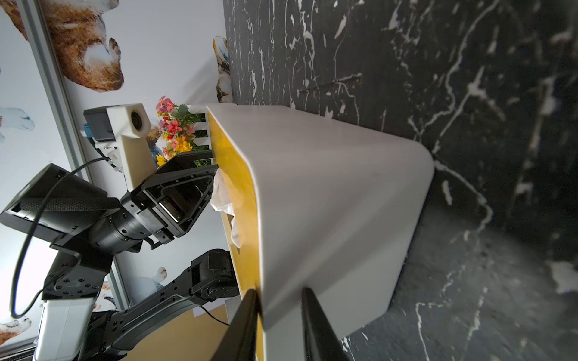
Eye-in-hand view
| gripper-frame in-plane TCP move to the box at (328, 203) (cm; use signs: + is right and down) | (+1.8, -4.5) |
| estimated depth of the box at (328, 203) (cm) | 8.0 |
